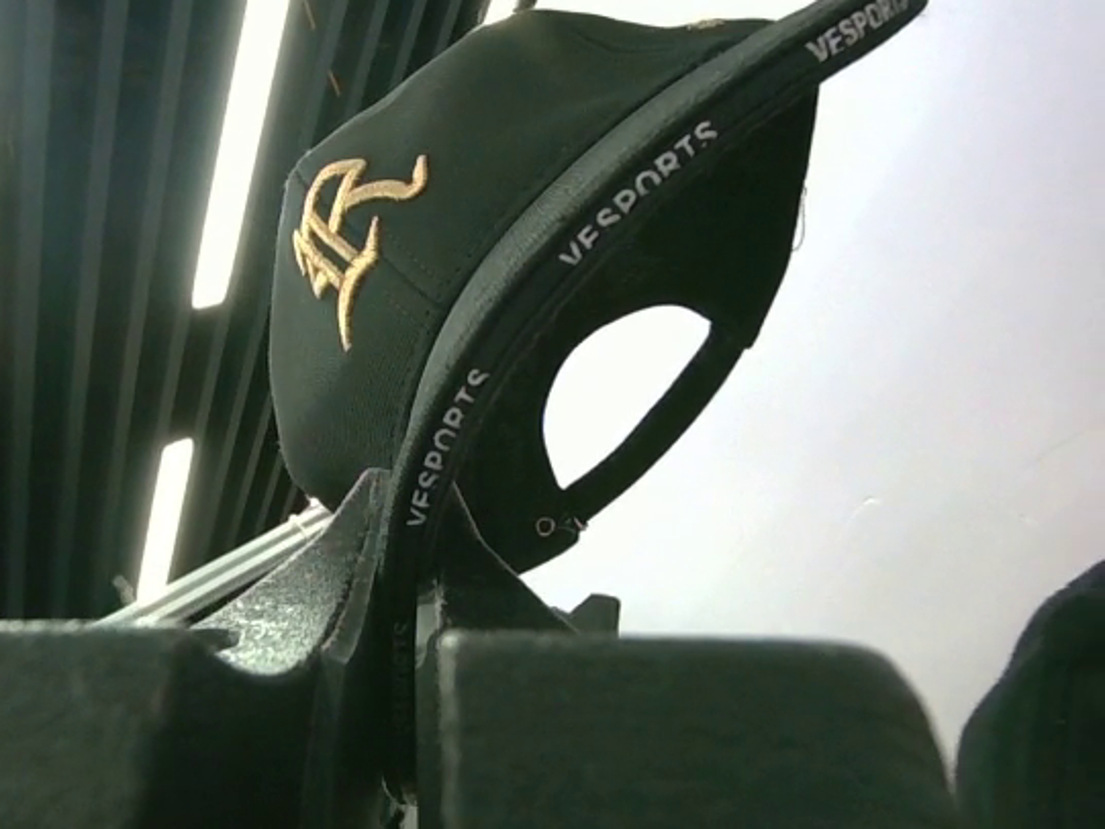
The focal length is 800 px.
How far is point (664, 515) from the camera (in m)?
0.77
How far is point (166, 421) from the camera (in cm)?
254.7
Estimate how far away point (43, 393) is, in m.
2.12
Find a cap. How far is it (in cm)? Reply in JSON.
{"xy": [530, 248], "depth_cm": 8.7}
